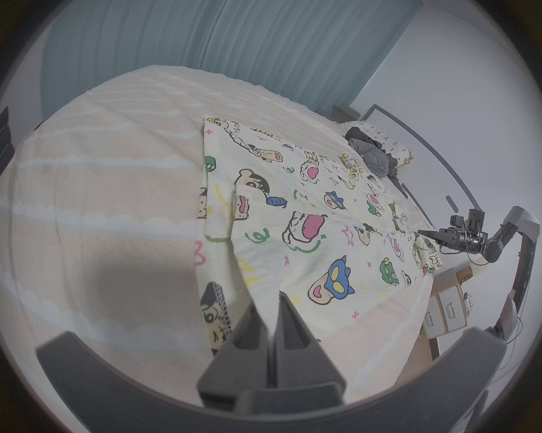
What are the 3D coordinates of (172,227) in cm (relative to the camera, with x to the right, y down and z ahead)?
(-7.5, 0.9, 10.0)

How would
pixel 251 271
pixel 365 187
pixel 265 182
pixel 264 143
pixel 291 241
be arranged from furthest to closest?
1. pixel 365 187
2. pixel 264 143
3. pixel 265 182
4. pixel 291 241
5. pixel 251 271

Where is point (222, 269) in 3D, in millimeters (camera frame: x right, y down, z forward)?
(-34, 37, 97)

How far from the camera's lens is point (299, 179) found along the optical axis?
22.0cm

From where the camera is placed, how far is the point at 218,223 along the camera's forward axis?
0.111 meters

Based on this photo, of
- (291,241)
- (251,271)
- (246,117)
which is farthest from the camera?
(246,117)

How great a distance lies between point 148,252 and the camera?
8.2 centimetres

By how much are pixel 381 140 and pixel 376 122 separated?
37.2cm

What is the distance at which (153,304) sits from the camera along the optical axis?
0.215ft

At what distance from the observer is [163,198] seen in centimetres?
11.0

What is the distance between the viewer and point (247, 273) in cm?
8.1

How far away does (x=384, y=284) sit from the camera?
0.454 feet

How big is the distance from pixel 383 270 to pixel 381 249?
0.031m

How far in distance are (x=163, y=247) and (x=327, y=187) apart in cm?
25.0

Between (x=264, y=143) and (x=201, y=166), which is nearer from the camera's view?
(x=201, y=166)

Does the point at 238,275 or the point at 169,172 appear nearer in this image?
the point at 238,275

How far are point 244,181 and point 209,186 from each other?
0.111ft

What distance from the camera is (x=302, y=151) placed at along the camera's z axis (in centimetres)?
28.7

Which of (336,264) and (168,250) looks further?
(336,264)

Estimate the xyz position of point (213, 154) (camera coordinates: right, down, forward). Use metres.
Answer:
(-0.064, -0.070, 0.152)

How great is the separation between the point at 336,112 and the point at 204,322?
6.971 feet

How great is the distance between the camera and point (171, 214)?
0.106 metres

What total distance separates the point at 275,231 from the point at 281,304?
55 millimetres
